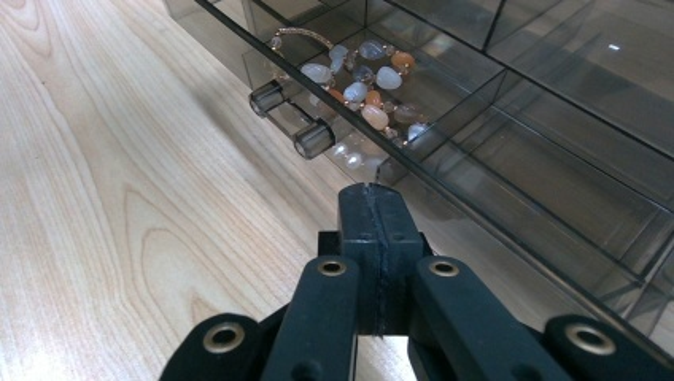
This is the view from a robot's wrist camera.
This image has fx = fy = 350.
lens-to-spot at [519, 292] distance: 11.7 centimeters
estimated depth of the spot at [158, 126]: 19.0 centimeters
range to the spot at [170, 72]: 21.4 centimeters
the spot at [182, 86] depth: 20.6 centimeters
the spot at [180, 81] camera distance: 20.8 centimeters
